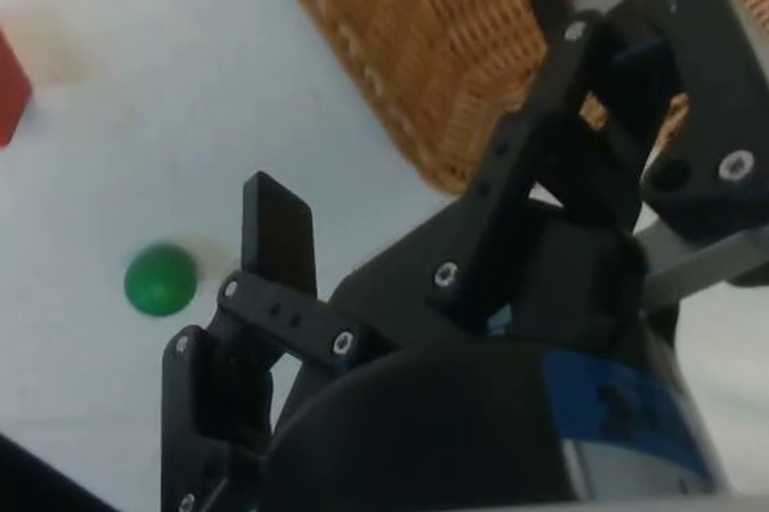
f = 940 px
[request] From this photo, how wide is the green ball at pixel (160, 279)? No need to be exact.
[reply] 0.04 meters
